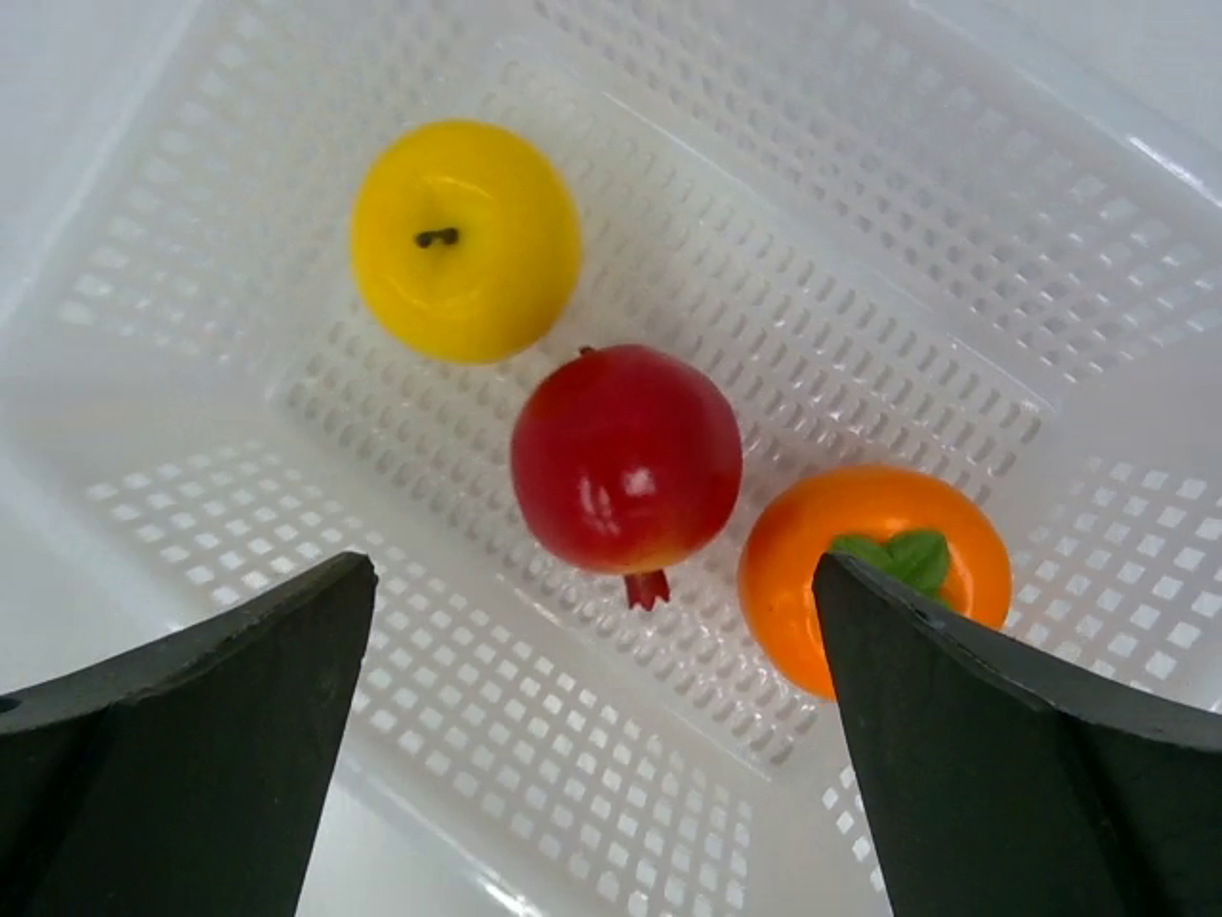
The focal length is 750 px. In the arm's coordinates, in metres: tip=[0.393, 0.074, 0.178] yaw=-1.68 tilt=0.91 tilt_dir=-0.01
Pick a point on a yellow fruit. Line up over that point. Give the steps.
Yellow fruit: pixel (464, 220)
Going straight down, the gripper lands at: (627, 538)
Offset right in the image ≈ -0.051 m
Offset up in the image ≈ 0.098 m
Image right, in the arm's axes = (cos(yaw), sin(yaw)) = (cos(-1.68), sin(-1.68)) = (-0.109, -0.994)
Image up, in the arm's axes = (-sin(yaw), cos(yaw)) = (0.994, -0.109)
Move = offset right × image right + offset up × image up = -0.051 × (-0.109, -0.994) + 0.098 × (0.994, -0.109) = (0.103, 0.040) m
Goal = tip + move = (0.393, 0.074) + (0.103, 0.040) = (0.496, 0.114) m
Length of the move = √(0.103² + 0.040²) = 0.110 m
Lined up before moving (within 0.02 m)? 0.110 ≥ 0.02, so no
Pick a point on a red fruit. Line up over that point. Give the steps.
Red fruit: pixel (625, 457)
Going straight down, the gripper lands at: (627, 538)
Offset right in the image ≈ -0.001 m
Offset up in the image ≈ 0.025 m
Image right, in the arm's axes = (cos(yaw), sin(yaw)) = (cos(-1.68), sin(-1.68)) = (-0.109, -0.994)
Image up, in the arm's axes = (-sin(yaw), cos(yaw)) = (0.994, -0.109)
Move = offset right × image right + offset up × image up = -0.001 × (-0.109, -0.994) + 0.025 × (0.994, -0.109) = (0.025, -0.002) m
Goal = tip + move = (0.393, 0.074) + (0.025, -0.002) = (0.418, 0.072) m
Length of the move = √(0.025² + (-0.002)²) = 0.025 m
Lined up before moving (within 0.02 m)? 0.025 ≥ 0.02, so no
